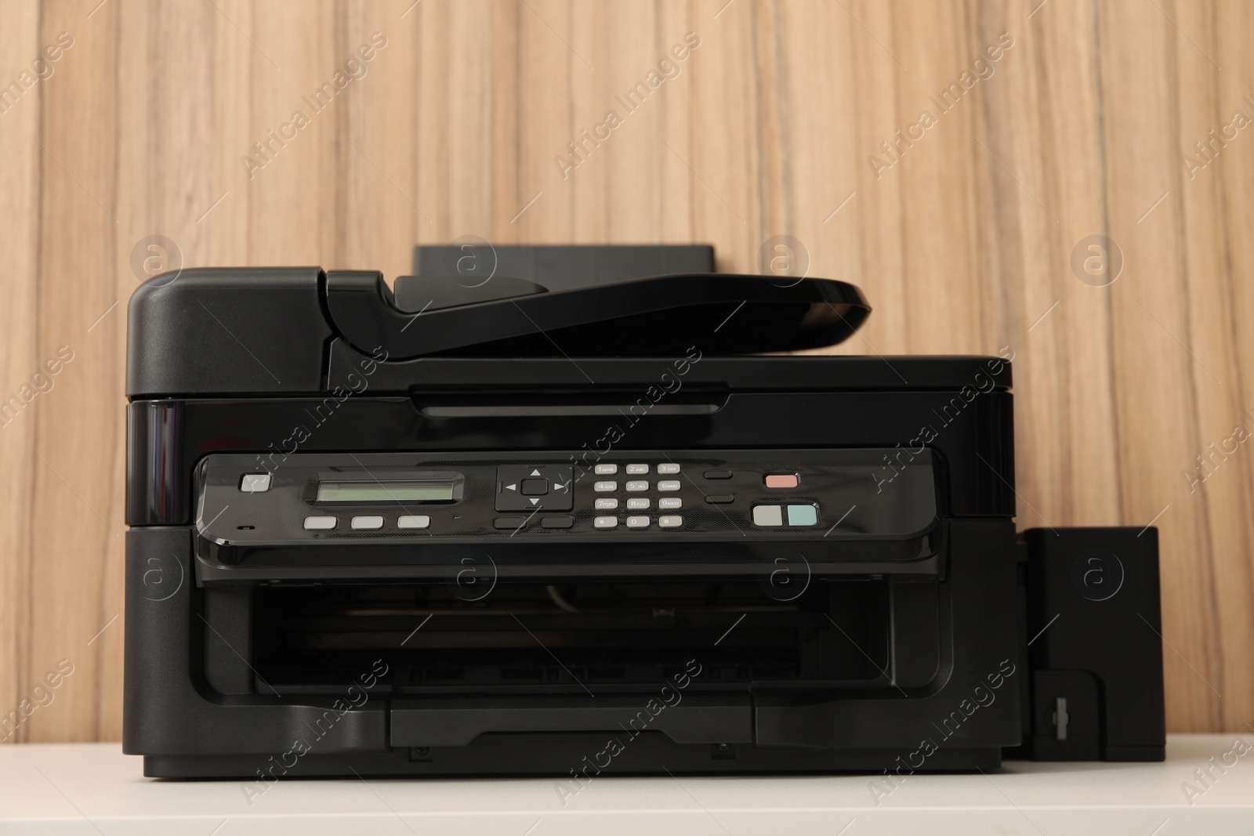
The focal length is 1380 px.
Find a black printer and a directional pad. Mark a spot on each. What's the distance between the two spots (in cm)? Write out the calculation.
Black printer: at (599, 532), depth ≈ 60.9 cm
Directional pad: at (534, 488), depth ≈ 61.9 cm
Gap in the image plane ≈ 3.4 cm
Depth gap = 61.9 - 60.9 = 1.0 cm
Distance = √(gap in the image plane² + depth gap²) = √(3.4² + 1.0²) = 3.5 cm
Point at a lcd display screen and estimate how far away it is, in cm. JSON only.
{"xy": [384, 491], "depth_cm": 62.2}
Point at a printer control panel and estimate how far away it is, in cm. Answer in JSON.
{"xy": [567, 497], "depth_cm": 61.5}
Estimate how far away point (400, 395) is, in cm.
63.9
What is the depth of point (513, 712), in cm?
61.7
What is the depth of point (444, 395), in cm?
64.2
